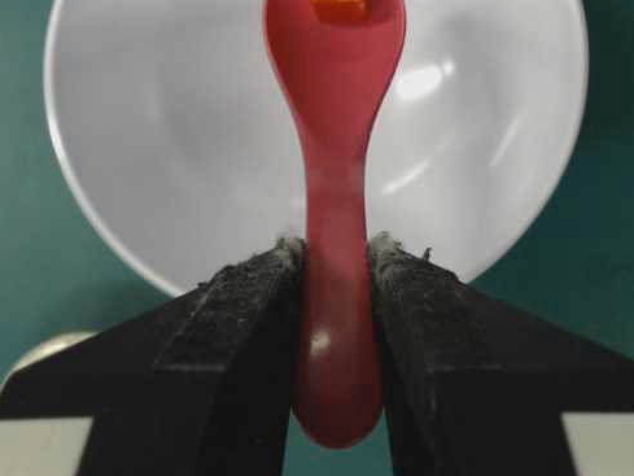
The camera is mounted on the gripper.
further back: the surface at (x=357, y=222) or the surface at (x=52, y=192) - The surface at (x=52, y=192).
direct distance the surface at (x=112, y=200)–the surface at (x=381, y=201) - 8.9 cm.
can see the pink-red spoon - YES.
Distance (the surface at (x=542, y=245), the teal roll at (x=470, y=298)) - No teal roll visible.
